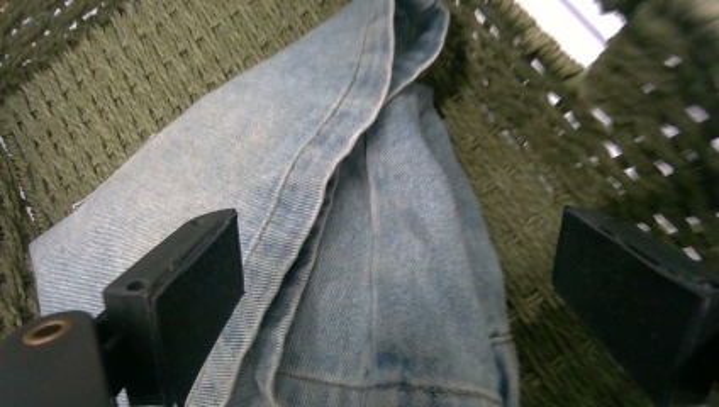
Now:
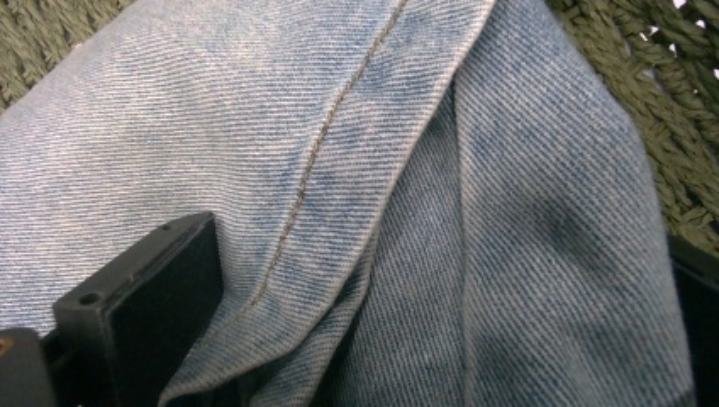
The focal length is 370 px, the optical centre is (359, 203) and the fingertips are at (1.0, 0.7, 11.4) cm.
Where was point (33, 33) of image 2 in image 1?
[112, 121]
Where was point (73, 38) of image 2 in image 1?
[142, 126]
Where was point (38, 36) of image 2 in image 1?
[116, 124]
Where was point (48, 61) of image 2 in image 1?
[122, 140]
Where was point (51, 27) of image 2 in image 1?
[125, 118]
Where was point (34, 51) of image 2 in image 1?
[114, 134]
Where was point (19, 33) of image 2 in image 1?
[103, 122]
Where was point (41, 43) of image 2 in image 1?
[118, 128]
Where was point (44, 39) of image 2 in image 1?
[120, 125]
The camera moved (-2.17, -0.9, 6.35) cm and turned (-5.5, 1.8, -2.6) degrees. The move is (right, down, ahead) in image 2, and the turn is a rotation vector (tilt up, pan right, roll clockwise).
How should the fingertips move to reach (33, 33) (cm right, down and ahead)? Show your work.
Match in image 1: (112, 121)
Lens distortion: small
With the camera's turn undone = (112, 121) rotated by (5.5, -1.8, 2.6) degrees = (92, 68)
Disparity in x = 92 - 33 = 59 px
Pixels from centre = 92 - 359 = -267 px
Depth = (focal length × move right - pixels from centre × move ahead) / disparity = (370 × (-2.17) - (-267) × 6.35) / 59 = (-802.9 - (-1695.45)) / 59 = 892.55 / 59 = 15.1 cm
Right of the camera ≈ -13.5 cm
Down from the camera ≈ -7.1 cm
From the fingertips = (right, down, depth) - fingertips = (-13.5, -7.1, 15.1) - (1.0, 0.7, 11.4) = (-14.5, -7.8, 3.7) cm
Would the fingertips close on that exact spot? no
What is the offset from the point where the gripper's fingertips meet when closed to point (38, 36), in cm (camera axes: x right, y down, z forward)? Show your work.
Match in image 1: (116, 124)
Lens distortion: small
With the camera's turn undone = (116, 124) rotated by (5.5, -1.8, 2.6) degrees = (97, 72)
Disparity in x = 97 - 38 = 59 px
Pixels from centre = 97 - 359 = -262 px
Depth = (focal length × move right - pixels from centre × move ahead) / disparity = (370 × (-2.17) - (-262) × 6.35) / 59 = (-802.9 - (-1663.7)) / 59 = 860.8 / 59 = 14.6 cm
Right of the camera = (x - centre x) × depth / focal length = (38 - 359) × 14.6 / 370 = -12.7 cm
Down from the camera = (y - centre y) × depth / focal length = (36 - 203) × 14.6 / 370 = -6.6 cm
From the fingertips = (right, down, depth) - fingertips = (-12.7, -6.6, 14.6) - (1.0, 0.7, 11.4) = (-13.7, -7.3, 3.2) cm
Would the fingertips close on that exact spot? no
